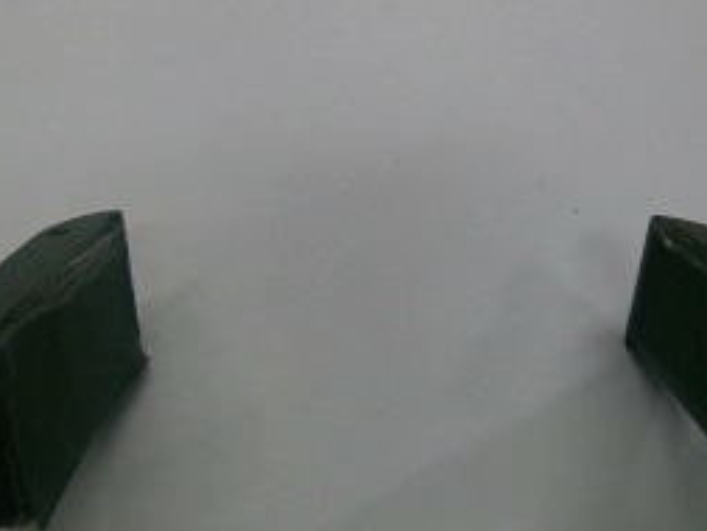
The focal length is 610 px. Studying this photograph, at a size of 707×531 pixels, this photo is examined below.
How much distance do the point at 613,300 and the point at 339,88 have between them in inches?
2.95

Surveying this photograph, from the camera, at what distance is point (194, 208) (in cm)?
11.9

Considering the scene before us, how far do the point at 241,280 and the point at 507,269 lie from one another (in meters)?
0.049

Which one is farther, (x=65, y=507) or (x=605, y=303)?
(x=605, y=303)

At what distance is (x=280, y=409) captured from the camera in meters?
0.098

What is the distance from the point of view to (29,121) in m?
0.131

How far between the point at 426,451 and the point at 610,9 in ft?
0.424

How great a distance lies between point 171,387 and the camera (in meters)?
0.099

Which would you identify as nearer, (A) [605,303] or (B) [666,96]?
(A) [605,303]

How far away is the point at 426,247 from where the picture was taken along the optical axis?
0.381 ft

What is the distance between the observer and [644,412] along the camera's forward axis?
0.327ft

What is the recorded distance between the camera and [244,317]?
10.6 cm

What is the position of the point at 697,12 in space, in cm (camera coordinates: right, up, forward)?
(9.1, 6.7, 16.1)

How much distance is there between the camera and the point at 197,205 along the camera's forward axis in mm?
120

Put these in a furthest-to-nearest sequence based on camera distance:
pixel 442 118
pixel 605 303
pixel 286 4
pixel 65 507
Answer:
pixel 286 4 > pixel 442 118 > pixel 605 303 > pixel 65 507

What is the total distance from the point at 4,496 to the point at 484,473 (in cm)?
6.5

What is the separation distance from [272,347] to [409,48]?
3.35 inches

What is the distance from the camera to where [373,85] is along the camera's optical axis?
140mm

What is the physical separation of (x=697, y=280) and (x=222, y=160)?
0.090 meters

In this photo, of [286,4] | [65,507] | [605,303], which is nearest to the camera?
[65,507]

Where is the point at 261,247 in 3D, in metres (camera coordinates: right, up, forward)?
(-0.017, 0.003, 0.115)

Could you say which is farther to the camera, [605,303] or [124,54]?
[124,54]

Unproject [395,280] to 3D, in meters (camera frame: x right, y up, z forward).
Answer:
(0.008, -0.003, 0.112)
